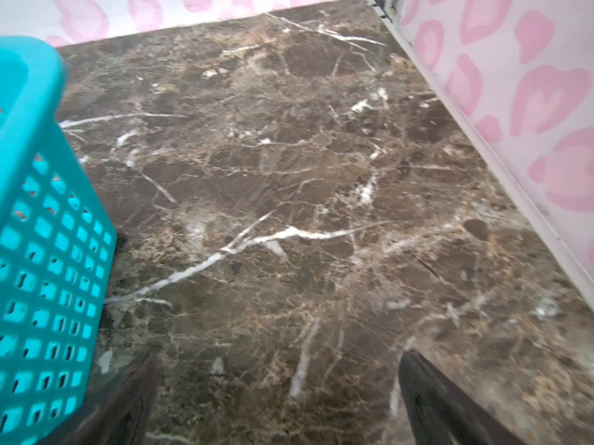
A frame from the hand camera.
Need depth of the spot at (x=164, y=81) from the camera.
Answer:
Close to 251 mm.
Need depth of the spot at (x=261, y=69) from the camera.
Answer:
Close to 262 mm.
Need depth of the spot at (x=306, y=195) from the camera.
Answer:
Close to 194 mm.
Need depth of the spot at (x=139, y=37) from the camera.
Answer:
Close to 286 mm.
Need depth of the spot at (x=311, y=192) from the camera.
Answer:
Close to 196 mm.
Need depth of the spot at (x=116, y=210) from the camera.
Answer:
Close to 180 mm.
